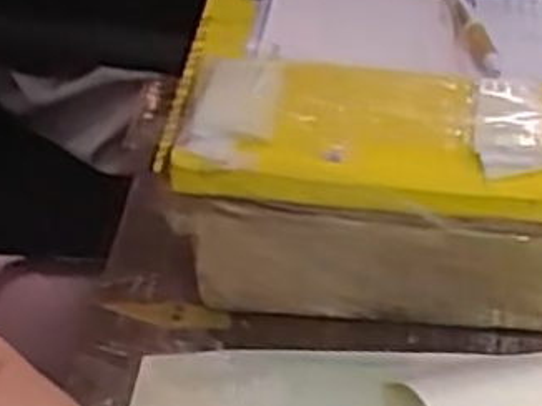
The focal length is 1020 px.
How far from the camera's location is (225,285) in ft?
1.428

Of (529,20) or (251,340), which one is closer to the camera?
(251,340)

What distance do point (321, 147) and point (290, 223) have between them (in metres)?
0.033

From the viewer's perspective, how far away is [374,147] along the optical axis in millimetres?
393

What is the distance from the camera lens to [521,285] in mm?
415

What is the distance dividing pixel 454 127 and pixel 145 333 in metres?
0.157

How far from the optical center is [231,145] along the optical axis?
0.390 meters

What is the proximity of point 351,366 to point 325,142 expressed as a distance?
9.3 cm

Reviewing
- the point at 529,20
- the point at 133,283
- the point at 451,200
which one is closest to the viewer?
the point at 451,200

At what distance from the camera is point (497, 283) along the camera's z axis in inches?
16.43

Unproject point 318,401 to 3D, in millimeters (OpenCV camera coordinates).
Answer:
(19, 79, 405)

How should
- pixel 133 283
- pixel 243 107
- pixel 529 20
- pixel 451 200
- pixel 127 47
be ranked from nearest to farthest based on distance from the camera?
pixel 451 200 → pixel 243 107 → pixel 133 283 → pixel 529 20 → pixel 127 47

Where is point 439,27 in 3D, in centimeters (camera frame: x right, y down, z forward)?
(10.9, -11.4, 66.1)

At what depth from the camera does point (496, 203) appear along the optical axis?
0.371 meters

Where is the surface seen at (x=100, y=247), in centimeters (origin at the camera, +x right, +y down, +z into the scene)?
(-13.4, 3.6, 83.3)

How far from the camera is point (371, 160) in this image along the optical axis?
0.388 meters

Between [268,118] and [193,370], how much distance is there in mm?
107

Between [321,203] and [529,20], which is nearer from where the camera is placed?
[321,203]

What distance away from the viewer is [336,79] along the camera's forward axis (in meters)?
0.428

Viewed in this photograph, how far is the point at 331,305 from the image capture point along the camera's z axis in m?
0.431

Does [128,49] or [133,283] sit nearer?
[133,283]

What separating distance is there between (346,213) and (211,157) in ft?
0.178
